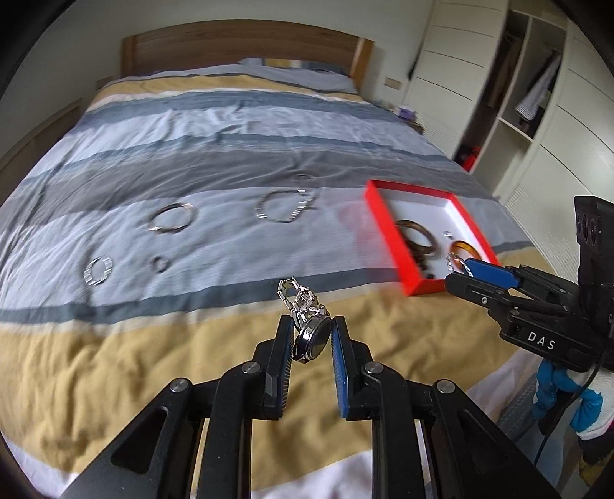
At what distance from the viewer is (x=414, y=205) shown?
422 millimetres

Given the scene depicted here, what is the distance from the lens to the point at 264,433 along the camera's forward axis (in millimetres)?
144

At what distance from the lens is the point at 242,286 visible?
0.794ft

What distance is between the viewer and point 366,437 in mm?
163

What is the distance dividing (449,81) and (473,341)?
190.7 cm

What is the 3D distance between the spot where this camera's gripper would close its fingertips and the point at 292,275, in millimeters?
138

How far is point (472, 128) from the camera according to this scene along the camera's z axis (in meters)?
1.209

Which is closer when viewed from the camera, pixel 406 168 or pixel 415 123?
pixel 406 168

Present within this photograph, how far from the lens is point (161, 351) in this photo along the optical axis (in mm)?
177

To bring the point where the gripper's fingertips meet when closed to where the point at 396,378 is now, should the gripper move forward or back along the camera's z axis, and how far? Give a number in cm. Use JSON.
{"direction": "back", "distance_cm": 6.3}

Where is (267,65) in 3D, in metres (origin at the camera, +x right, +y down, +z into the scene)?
(-0.297, -1.299, 1.149)

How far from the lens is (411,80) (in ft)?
4.974

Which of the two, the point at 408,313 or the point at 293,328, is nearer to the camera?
the point at 293,328

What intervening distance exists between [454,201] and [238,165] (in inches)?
17.24

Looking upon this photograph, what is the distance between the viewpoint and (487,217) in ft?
1.612

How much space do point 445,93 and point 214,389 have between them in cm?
205.6

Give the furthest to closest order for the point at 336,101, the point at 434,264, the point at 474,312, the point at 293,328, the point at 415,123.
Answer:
1. the point at 415,123
2. the point at 336,101
3. the point at 434,264
4. the point at 474,312
5. the point at 293,328

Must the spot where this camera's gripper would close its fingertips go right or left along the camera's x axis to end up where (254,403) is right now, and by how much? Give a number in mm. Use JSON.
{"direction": "left", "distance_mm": 18}

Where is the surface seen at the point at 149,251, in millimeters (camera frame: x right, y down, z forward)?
(-201, -12, 242)

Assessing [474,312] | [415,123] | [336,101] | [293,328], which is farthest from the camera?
[415,123]

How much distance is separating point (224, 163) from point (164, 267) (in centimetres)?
25.3

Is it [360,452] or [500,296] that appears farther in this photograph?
[360,452]

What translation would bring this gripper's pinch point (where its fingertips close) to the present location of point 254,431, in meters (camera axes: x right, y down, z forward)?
(-0.044, 0.096, 0.014)

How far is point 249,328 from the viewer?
0.699ft

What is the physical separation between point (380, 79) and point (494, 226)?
1.810 metres

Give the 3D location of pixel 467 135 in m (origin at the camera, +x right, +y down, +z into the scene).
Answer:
(1.135, -0.924, 1.271)

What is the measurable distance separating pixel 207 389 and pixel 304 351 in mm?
49
